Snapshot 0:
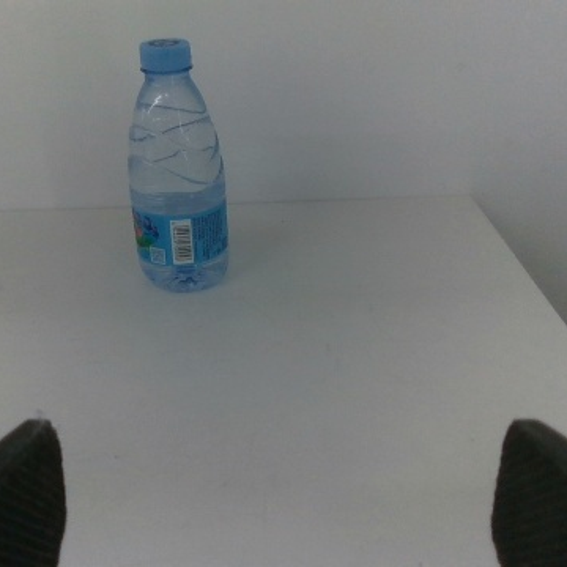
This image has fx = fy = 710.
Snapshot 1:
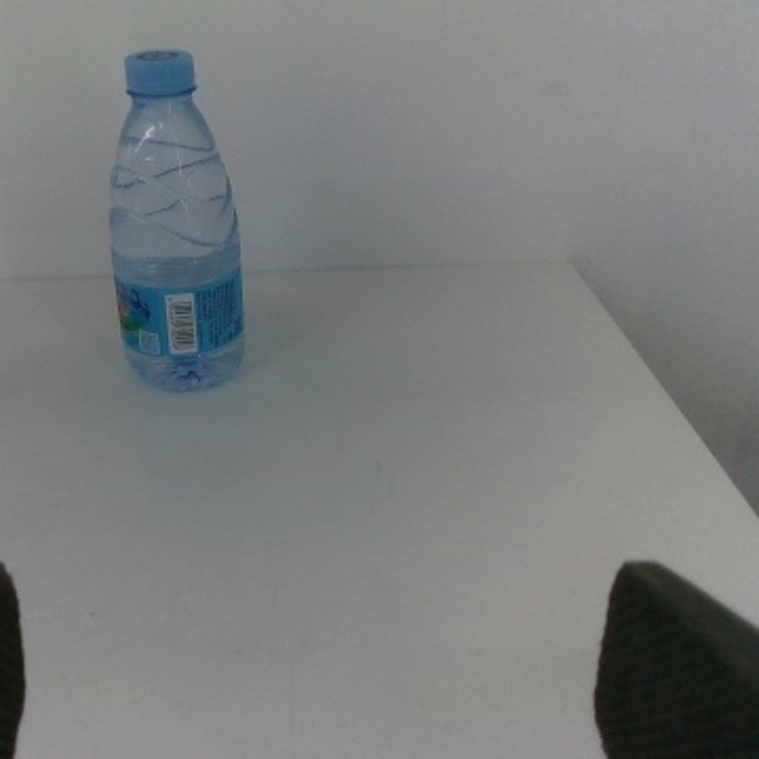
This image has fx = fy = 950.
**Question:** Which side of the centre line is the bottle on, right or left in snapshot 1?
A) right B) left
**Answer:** B

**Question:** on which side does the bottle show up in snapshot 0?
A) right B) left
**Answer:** B

